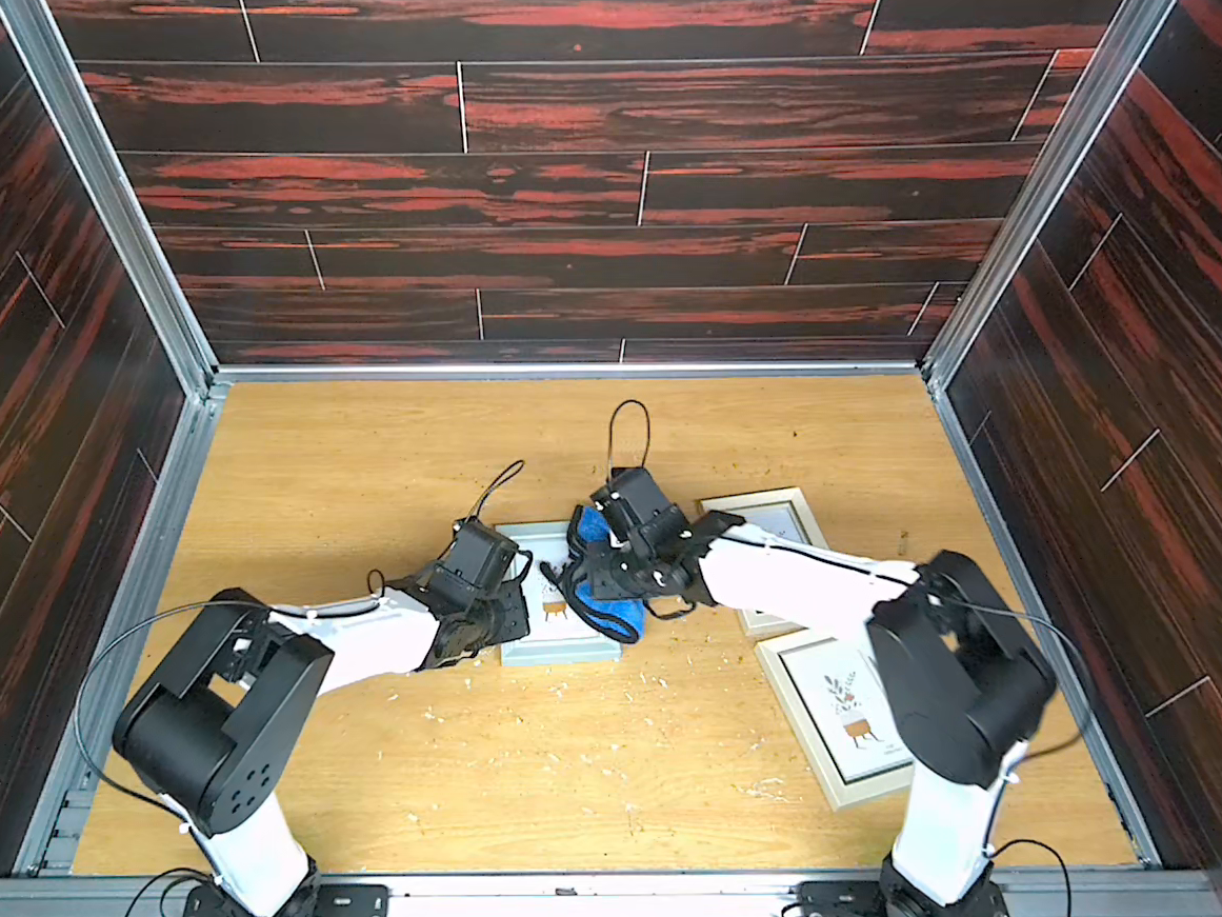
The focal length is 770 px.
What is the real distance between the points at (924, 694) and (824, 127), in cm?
71.0
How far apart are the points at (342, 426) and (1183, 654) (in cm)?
106.1
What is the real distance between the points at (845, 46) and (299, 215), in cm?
69.2
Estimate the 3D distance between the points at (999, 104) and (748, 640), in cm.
70.5
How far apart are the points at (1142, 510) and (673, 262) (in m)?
0.62
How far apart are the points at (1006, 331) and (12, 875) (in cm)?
140.1
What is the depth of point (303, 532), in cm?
104.7
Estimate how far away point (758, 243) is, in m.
1.07
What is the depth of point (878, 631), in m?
0.50
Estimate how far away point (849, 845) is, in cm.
80.1
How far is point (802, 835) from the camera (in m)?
0.81
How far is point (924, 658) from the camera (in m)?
0.49
